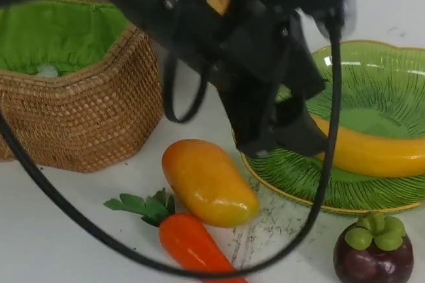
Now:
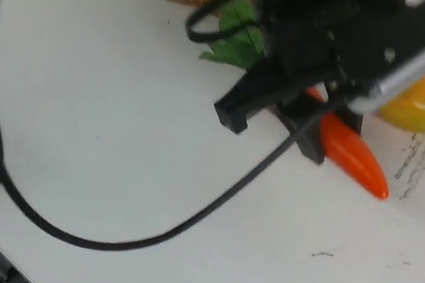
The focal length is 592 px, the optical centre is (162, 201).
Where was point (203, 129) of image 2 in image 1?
[39, 278]
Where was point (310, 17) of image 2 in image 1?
moved
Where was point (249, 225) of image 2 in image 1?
out of view
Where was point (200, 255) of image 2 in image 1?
out of view
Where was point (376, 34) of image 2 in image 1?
moved
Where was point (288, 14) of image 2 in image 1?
moved
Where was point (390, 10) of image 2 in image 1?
moved
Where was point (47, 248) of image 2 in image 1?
out of view
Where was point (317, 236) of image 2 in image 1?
out of view
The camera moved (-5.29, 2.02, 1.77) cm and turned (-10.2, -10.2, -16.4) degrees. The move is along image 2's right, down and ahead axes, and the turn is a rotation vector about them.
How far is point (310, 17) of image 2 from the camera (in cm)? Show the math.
In image 1: it moved, so can't triangulate
Depth ≈ 35.4 cm
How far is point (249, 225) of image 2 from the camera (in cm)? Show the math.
In image 1: out of view, so can't triangulate
Depth ≈ 51.9 cm
